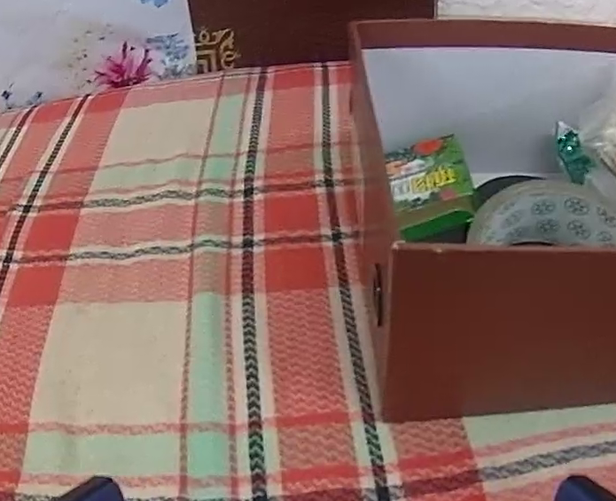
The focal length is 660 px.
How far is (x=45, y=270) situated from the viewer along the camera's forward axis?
37.0 centimetres

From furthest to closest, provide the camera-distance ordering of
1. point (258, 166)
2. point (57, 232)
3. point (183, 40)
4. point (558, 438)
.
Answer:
point (183, 40), point (258, 166), point (57, 232), point (558, 438)

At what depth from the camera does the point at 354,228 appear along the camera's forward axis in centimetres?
38.0

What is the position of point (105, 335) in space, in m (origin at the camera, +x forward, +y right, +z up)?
(0.327, -0.104, -0.042)

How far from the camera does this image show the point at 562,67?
35.3cm

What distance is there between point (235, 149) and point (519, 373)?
26.2 centimetres

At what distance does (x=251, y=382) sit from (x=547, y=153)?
233mm

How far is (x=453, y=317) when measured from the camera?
9.00 inches

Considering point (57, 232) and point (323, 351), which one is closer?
point (323, 351)

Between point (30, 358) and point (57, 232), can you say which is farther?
point (57, 232)

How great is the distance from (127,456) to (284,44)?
0.385m

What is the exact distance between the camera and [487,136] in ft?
1.262

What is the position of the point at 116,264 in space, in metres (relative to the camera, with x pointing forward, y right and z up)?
(0.369, -0.110, -0.007)

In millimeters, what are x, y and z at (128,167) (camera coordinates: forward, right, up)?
(440, -122, 59)

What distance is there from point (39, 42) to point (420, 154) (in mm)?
357

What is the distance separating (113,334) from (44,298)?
0.186ft

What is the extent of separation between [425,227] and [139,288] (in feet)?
0.511

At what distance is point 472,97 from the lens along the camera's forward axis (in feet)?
1.200

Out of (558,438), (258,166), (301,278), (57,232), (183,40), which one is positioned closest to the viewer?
(558,438)

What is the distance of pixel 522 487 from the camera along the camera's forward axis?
0.247 metres

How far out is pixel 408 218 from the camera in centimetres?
33.3

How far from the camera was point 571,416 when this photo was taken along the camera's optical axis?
0.897ft

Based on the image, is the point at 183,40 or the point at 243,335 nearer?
the point at 243,335
